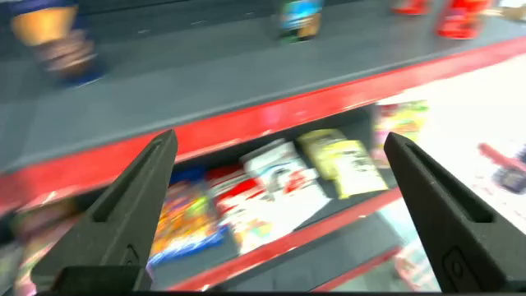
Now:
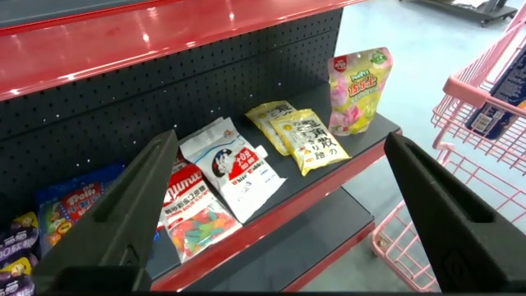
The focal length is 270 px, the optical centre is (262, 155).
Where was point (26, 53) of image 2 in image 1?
[214, 130]
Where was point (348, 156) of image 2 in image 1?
[386, 187]
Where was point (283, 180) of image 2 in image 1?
[328, 200]
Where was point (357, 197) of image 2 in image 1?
[388, 220]
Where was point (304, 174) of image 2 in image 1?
[346, 197]
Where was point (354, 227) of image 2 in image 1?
[382, 247]
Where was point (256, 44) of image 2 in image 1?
hidden
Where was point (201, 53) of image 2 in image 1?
hidden
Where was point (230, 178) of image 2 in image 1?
[285, 192]
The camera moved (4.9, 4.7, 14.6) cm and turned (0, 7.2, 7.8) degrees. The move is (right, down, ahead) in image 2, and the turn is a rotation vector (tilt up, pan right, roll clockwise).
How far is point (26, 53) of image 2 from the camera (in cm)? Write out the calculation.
In image 1: (214, 130)
Lens distortion: small
With the camera's turn undone = (214, 130) rotated by (0, -7.2, -7.8) degrees = (175, 139)
Parallax in x = 175 − 26 = 149 px
Pixels from centre = 175 − 262 = -87 px
Depth = (focal length × move right − pixels from centre × move ahead) / parallax = (270 × 4.9 − (-87) × 14.6) / 149 = (1323 − (-1270.2)) / 149 = 2593.2 / 149 = 17.4 cm
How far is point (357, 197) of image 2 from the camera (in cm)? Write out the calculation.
In image 1: (388, 220)
Lens distortion: small
With the camera's turn undone = (388, 220) rotated by (0, -7.2, -7.8) degrees = (356, 202)
Parallax in y = 202 − 197 = 5 px, too small to triangulate
Estimated depth ≈ 108.2 cm
